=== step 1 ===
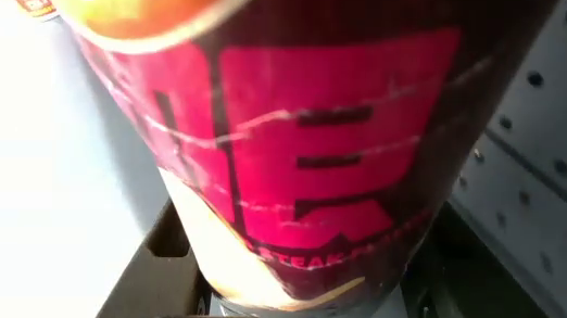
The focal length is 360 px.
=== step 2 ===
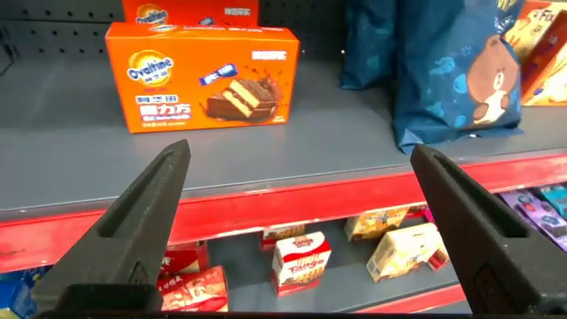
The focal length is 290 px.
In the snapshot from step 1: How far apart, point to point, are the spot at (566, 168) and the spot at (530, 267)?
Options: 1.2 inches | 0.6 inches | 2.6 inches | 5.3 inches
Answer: 2.6 inches
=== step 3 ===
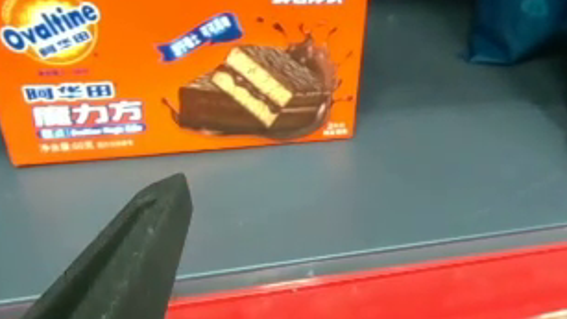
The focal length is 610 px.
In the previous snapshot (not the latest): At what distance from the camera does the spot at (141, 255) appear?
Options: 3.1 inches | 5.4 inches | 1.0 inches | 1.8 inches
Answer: 3.1 inches
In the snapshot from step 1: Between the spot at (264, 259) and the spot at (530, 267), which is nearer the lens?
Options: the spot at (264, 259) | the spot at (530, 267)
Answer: the spot at (264, 259)
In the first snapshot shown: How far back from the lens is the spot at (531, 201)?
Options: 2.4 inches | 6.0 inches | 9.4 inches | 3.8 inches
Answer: 6.0 inches
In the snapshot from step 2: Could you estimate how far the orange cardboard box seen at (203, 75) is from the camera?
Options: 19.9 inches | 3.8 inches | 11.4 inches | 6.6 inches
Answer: 11.4 inches
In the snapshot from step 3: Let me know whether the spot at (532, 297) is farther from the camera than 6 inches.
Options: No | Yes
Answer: Yes
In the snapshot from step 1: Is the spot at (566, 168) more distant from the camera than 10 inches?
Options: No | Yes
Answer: No
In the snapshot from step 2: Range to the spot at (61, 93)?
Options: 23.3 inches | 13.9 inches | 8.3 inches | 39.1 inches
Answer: 13.9 inches
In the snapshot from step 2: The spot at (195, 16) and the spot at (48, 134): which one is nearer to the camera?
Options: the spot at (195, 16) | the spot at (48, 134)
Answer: the spot at (48, 134)
